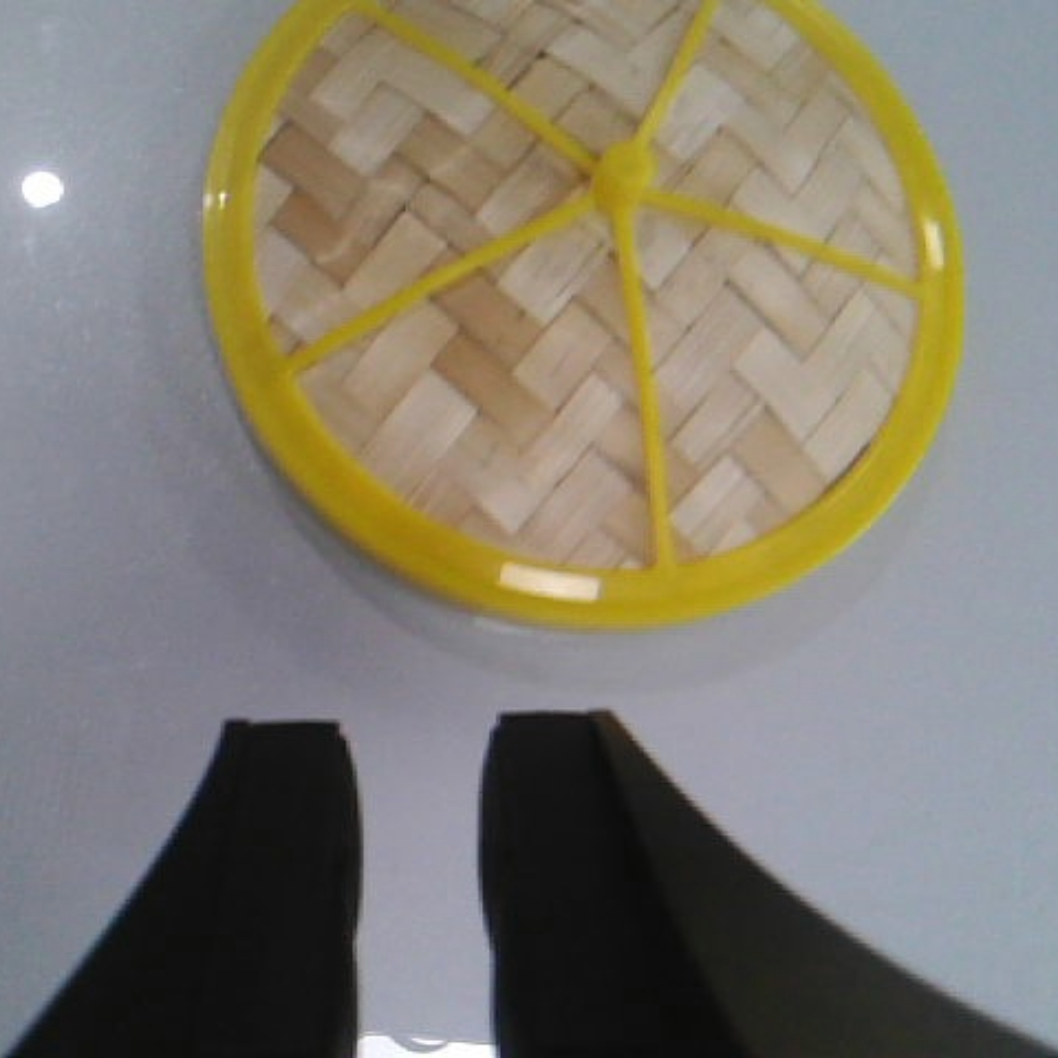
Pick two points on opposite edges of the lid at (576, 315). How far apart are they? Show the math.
Actual size ≈ 21.4 cm
Opposite edges: (210, 315), (962, 315)
Apparent size = 962 - 210 = 752 px
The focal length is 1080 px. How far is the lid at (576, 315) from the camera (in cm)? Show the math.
Depth = focal length · actual size / apparent size = 1080 · 21.4 / 752 = 30.7 cm
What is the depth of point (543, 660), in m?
0.296
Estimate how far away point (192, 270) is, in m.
0.314
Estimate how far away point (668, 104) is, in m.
0.303
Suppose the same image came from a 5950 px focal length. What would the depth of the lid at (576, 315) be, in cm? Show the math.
Depth = focal length · actual size / apparent size = 5950 · 21.4 / 752 = 169.3 cm
